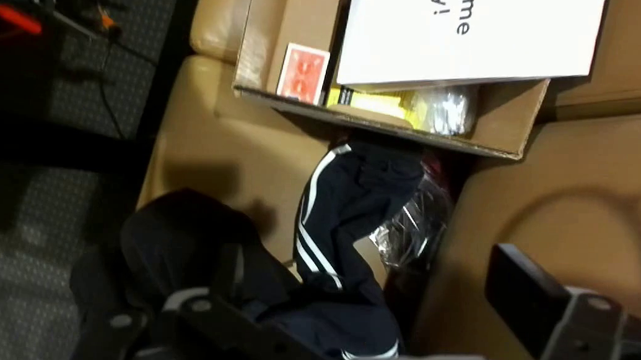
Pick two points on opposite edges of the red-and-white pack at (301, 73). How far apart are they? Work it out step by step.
Physical size ≈ 6.8 cm
Opposite edges: (281, 69), (323, 79)
Size in pixels = √((323 − 281)² + (79 − 69)²) = 43 px
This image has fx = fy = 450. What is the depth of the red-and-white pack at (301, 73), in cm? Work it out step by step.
Distance from the camera = focal length × physical size ÷ size in pixels = 450 × 6.8 ÷ 43 = 71.2 cm
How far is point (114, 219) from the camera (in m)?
1.309
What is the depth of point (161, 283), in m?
0.595
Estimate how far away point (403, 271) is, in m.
0.676
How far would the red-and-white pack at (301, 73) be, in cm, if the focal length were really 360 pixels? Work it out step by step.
Distance from the camera = focal length × physical size ÷ size in pixels = 360 × 6.8 ÷ 43 = 56.9 cm
